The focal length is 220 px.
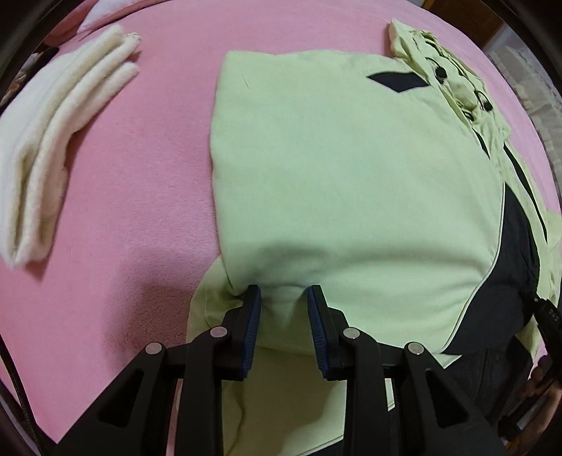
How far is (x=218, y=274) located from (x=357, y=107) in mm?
143

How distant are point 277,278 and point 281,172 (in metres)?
0.058

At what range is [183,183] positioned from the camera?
12.4 centimetres

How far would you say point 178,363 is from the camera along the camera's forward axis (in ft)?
0.200

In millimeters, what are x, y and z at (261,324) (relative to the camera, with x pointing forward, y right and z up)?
(105, -9, -45)

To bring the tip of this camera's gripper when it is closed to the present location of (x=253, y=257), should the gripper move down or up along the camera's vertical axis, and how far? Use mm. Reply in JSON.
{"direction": "up", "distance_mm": 25}

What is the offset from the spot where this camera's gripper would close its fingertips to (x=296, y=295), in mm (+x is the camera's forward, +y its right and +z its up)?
(-22, 9, 5)

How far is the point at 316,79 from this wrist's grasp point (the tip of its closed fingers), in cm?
15.9

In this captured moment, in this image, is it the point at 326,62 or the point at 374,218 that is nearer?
the point at 374,218

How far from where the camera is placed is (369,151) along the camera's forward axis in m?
0.119

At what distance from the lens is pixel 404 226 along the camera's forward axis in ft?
0.365

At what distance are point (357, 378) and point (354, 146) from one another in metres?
0.121

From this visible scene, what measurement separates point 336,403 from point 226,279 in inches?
3.61

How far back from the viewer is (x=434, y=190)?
11.8 centimetres

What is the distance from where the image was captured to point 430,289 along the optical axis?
0.108 meters

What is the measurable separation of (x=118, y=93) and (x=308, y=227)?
22.2 centimetres

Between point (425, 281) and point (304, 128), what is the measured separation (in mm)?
121

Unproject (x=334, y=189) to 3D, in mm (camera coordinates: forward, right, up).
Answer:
(115, 30, 27)

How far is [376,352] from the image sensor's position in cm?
6.2

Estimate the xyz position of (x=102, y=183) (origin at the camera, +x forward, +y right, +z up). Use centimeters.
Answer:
(11.9, -13.3, 4.0)

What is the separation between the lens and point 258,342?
0.338ft

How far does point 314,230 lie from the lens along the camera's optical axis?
4.30 inches

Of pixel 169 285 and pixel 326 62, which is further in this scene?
pixel 326 62

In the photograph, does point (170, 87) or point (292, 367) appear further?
point (170, 87)

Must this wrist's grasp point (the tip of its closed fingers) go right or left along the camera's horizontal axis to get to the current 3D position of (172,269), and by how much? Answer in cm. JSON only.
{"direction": "left", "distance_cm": 6.2}
